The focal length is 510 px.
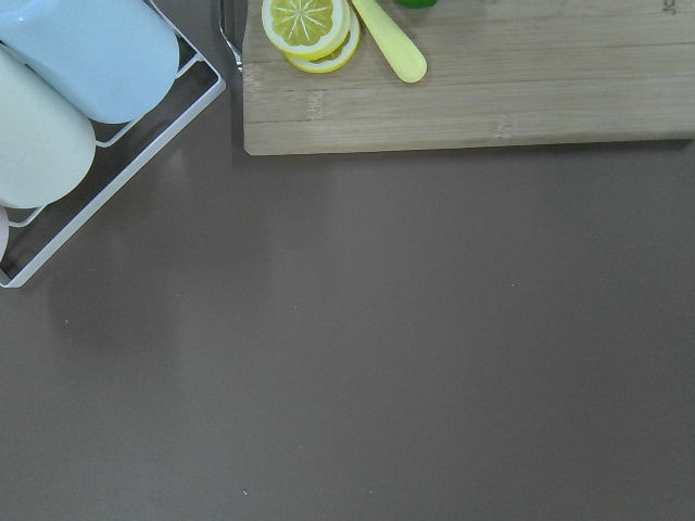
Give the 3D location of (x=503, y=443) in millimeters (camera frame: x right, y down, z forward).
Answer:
(113, 130, 366)

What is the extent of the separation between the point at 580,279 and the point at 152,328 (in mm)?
319

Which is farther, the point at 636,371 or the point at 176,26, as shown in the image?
the point at 176,26

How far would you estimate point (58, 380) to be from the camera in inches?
15.16

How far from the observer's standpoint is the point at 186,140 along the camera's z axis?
38.6 centimetres

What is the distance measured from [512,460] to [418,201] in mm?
201

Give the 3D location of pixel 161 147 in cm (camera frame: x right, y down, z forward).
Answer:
(-14.2, -8.9, 38.5)

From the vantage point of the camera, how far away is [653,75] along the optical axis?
353mm

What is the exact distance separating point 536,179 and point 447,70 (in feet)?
0.337

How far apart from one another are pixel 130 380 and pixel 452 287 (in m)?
0.251

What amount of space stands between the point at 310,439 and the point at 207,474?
0.267 ft

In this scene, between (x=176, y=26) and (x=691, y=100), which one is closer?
(x=691, y=100)

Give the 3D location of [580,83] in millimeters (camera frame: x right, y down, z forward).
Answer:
(164, -128, 356)

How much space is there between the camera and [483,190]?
1.222 ft

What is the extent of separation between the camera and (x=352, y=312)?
1.230 ft

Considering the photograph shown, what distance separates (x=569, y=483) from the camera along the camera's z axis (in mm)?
363

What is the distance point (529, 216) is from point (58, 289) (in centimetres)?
36.0

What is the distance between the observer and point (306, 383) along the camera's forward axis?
0.375 meters

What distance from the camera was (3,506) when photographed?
38.4 centimetres

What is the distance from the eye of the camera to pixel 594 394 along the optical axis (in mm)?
364
